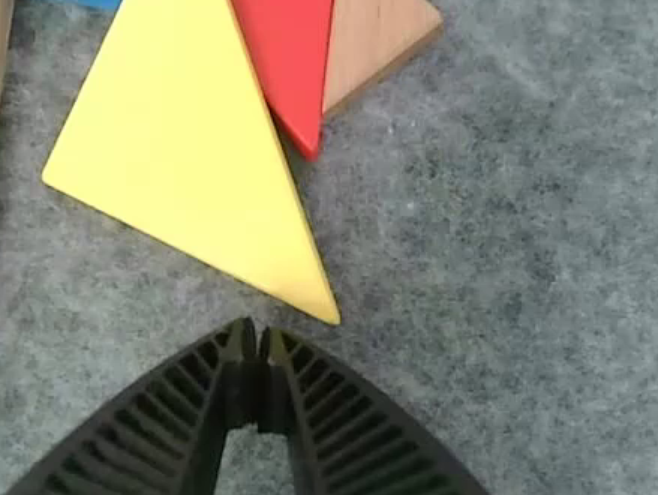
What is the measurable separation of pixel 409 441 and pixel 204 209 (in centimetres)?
6.6

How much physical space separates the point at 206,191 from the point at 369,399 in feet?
0.19

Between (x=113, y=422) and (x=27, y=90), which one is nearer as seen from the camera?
(x=113, y=422)

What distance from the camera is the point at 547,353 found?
5.96 inches

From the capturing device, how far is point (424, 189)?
0.15 m

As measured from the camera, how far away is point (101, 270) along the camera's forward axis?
0.14m

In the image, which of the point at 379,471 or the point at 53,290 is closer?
the point at 379,471

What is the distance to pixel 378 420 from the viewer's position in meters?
0.10

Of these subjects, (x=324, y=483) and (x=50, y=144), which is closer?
(x=324, y=483)

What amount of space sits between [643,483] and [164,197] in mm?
117

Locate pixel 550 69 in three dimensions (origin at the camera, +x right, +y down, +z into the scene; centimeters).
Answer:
(5.2, -4.1, 16.2)

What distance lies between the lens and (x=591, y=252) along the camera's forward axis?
6.14 inches

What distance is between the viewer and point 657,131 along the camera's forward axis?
0.16m

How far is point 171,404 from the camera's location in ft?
0.34

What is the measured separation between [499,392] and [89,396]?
8.6cm

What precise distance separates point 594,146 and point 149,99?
0.10 m

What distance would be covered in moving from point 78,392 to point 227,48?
7.7 cm

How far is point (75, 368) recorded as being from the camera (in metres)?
0.14

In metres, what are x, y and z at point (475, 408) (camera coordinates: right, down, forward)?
(0.031, 0.034, 0.148)

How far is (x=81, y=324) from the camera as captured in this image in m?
0.14

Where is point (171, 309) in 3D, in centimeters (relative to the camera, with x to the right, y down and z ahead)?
(-3.3, 1.3, 14.4)
